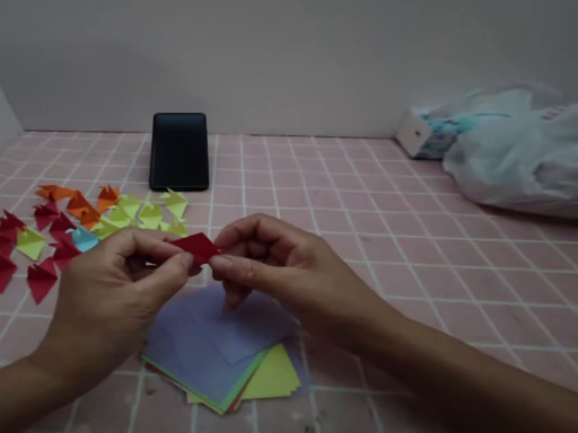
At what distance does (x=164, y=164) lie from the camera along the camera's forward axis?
436 millimetres

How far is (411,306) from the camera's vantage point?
35.8cm

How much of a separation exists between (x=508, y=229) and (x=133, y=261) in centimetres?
41.9

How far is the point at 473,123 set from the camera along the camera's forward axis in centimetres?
54.5

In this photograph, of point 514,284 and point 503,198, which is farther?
point 503,198

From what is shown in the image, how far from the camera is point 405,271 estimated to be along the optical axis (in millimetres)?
392

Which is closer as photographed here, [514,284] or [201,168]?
[514,284]

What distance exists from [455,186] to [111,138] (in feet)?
1.66

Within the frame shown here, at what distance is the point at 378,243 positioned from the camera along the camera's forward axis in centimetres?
41.7

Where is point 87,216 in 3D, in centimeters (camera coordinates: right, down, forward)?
(-22.3, 0.2, 34.8)

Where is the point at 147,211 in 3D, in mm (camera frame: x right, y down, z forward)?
(-164, -6, 381)

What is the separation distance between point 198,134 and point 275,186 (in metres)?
0.14

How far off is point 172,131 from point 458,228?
1.255 ft

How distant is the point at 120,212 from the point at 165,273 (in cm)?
19.2

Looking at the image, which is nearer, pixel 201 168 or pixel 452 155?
pixel 201 168

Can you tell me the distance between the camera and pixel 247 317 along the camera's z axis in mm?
294

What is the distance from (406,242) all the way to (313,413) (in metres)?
0.24

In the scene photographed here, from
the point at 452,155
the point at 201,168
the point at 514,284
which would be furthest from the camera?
the point at 452,155

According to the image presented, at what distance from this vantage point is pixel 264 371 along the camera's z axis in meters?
0.27

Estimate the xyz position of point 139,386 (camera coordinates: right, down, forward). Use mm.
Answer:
(-107, 161, 242)

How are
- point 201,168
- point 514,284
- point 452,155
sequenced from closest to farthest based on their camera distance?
point 514,284 < point 201,168 < point 452,155

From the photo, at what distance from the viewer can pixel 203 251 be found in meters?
0.24

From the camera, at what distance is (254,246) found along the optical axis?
0.27 metres
